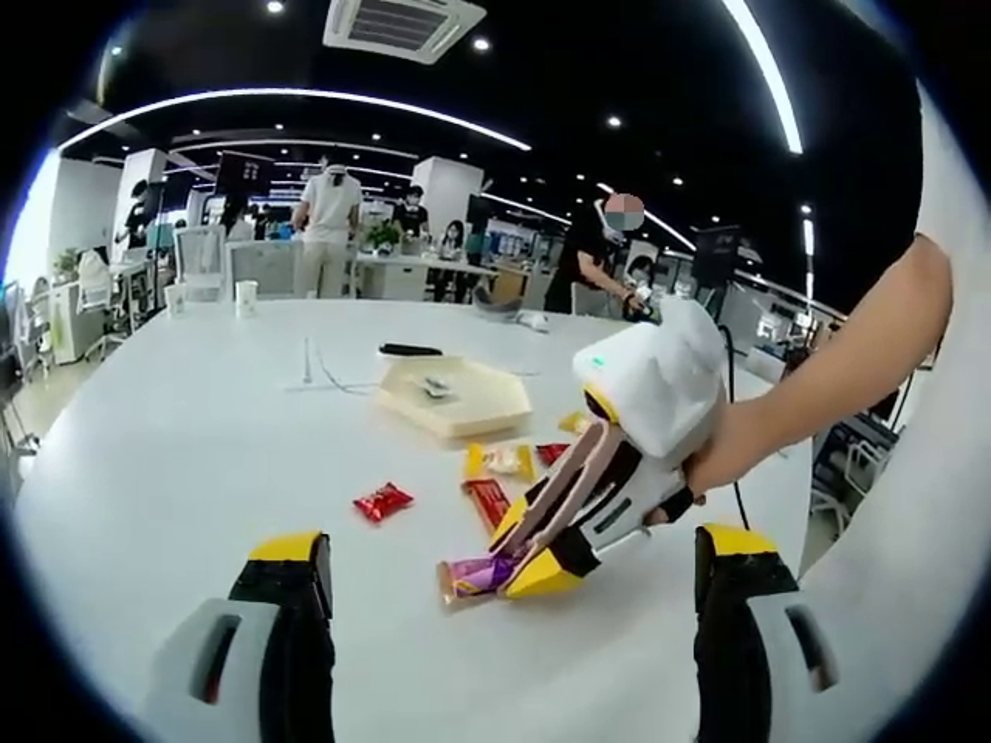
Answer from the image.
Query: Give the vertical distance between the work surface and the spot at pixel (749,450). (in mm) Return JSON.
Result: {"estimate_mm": 145}
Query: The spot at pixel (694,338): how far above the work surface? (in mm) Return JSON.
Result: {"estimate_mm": 201}
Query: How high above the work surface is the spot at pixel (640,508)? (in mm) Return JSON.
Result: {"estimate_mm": 105}
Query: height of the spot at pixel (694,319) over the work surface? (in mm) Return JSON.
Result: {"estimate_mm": 209}
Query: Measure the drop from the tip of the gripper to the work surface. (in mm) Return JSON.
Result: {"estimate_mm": 122}
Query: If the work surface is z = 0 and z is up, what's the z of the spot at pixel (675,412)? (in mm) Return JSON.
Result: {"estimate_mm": 163}
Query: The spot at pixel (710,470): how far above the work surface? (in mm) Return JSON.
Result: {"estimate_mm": 129}
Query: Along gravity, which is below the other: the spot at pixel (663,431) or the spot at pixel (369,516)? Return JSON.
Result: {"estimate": "spot at pixel (369,516)"}
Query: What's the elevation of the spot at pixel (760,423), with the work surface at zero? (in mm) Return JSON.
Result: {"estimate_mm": 162}
